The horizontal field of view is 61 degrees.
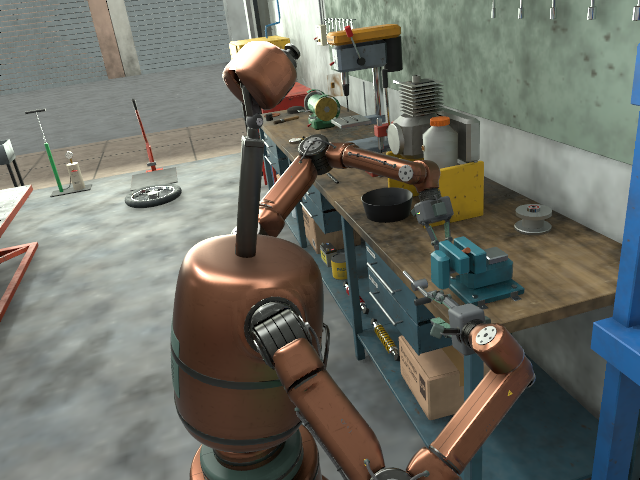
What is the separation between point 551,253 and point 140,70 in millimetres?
17249

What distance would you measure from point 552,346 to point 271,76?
166.8 cm

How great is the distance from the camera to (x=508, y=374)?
1055mm

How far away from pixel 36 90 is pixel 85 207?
12.983 m

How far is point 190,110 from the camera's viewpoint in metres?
9.903

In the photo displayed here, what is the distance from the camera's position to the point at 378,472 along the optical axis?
1004mm

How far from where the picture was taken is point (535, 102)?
194.2 centimetres

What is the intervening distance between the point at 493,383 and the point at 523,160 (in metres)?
1.282

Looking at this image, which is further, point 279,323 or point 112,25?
point 112,25

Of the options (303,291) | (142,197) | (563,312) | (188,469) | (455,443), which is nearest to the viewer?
(455,443)

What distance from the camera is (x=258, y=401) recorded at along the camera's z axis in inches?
50.03

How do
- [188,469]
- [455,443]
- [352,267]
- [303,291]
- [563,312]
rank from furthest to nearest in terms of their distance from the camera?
[352,267], [188,469], [563,312], [303,291], [455,443]

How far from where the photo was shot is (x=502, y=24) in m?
2.031

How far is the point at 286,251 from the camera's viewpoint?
4.544 feet

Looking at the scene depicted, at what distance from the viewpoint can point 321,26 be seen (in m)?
4.187

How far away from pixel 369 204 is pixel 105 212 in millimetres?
3889

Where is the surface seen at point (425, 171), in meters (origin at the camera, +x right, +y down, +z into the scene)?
(0.301, -0.195, 1.546)

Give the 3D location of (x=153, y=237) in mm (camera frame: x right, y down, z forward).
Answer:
(-1381, -21, 4492)

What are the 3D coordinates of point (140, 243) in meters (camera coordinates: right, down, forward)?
(-1.460, 0.028, 4.406)

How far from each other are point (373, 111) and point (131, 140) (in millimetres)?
5536

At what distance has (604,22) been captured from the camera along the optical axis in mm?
1566

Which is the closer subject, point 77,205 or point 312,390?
point 312,390

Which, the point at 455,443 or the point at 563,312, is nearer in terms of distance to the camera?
the point at 455,443
